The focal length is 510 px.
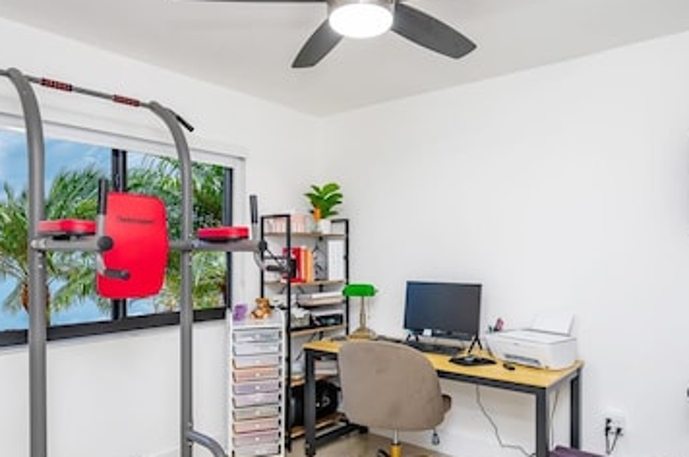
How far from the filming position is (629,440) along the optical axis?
2.53m

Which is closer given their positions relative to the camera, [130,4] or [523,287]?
[130,4]

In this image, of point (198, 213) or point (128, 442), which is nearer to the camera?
point (128, 442)

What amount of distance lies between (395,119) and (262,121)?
0.94 metres

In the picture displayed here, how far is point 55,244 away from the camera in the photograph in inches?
73.7

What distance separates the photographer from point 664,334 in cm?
247

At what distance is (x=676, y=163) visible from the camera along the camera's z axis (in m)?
2.49

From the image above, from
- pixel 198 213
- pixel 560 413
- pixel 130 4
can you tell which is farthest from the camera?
pixel 198 213

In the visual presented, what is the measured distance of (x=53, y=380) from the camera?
8.57 feet

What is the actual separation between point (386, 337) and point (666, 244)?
1839 millimetres

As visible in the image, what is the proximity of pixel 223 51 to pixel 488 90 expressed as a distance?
1.59m

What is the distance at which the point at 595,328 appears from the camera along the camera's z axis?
270 cm

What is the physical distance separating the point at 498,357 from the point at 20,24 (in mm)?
2933

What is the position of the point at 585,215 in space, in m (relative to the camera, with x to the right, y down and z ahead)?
(1.35, -0.07, 2.78)

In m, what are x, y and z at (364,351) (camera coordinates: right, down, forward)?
(0.11, 0.64, 2.61)

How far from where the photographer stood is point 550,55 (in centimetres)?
281

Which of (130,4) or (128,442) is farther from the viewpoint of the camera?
(128,442)

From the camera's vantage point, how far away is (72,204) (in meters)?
2.90

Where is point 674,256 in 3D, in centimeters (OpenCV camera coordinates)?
(167, 14, 247)

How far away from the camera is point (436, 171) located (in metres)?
3.44

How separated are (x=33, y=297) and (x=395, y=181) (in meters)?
2.34

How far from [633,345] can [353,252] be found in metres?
2.00

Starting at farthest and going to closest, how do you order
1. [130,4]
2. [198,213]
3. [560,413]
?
[198,213]
[560,413]
[130,4]
